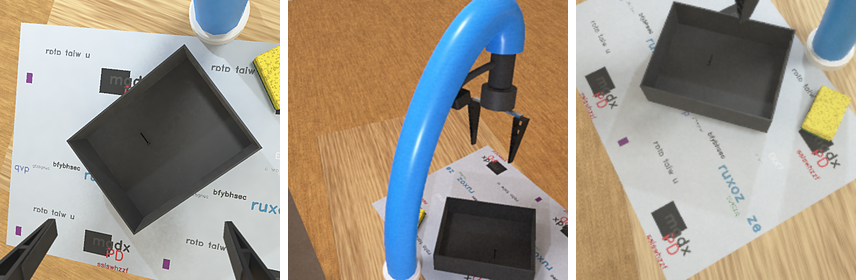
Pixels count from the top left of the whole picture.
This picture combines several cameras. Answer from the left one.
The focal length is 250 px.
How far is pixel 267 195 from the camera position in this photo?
38.4 cm

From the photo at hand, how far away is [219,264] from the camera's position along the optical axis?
414 mm

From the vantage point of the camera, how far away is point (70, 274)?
1504mm

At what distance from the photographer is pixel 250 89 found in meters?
0.38

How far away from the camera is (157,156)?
424 millimetres

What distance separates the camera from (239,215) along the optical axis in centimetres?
39.8

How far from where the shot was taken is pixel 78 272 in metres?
1.49

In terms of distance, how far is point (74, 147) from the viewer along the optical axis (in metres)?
0.40

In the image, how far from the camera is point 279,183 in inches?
14.88

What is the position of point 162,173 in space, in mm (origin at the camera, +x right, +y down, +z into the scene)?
(39, 57, 424)

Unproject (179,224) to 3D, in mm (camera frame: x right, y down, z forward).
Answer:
(70, 145, 427)

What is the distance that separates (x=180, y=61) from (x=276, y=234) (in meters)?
0.32

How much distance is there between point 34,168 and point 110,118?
18.2 centimetres

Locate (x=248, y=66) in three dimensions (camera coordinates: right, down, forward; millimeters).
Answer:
(171, -115, 377)
